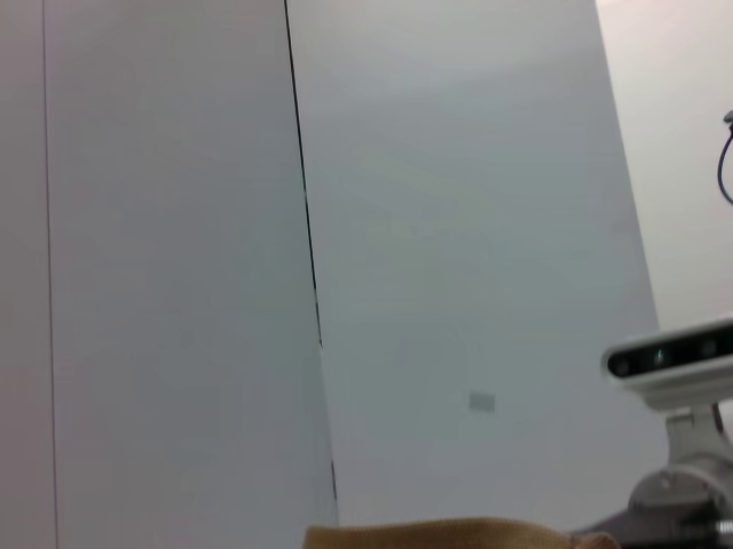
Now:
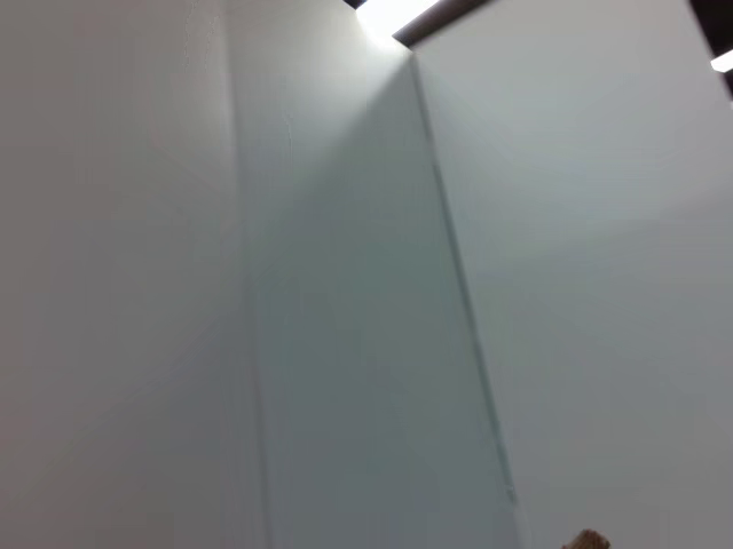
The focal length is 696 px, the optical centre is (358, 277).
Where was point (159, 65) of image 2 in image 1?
out of view
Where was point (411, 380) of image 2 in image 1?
[230, 216]
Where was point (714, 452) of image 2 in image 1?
[508, 302]
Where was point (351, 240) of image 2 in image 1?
[171, 54]
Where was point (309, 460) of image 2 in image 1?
[108, 287]
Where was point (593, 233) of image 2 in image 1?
[429, 84]
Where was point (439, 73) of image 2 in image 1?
out of view
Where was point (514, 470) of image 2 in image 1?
[326, 313]
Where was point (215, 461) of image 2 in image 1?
out of view
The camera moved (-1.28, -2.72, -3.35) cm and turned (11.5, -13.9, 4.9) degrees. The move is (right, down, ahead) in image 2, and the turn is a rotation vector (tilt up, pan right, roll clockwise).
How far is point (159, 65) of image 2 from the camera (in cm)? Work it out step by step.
Same point in image 1: out of view, so can't triangulate
Estimated depth ≈ 70.2 cm
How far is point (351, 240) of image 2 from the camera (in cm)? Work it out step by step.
Same point in image 1: (171, 54)
Lens distortion: small
Without the rotation = (171, 54) rotated by (-11.5, 13.9, -4.9) degrees = (337, 215)
Parallax in y = 215 - 240 = -25 px
Pixels from centre = 215 - 277 = -62 px
Depth = (focal length · move down - pixels from centre · move ahead) / parallax = (696 · (-2.72) - (-62) · (-3.35)) / (-25) = (-1893.12 - 207.7) / (-25) = -2100.82 / (-25) = 84.0 cm
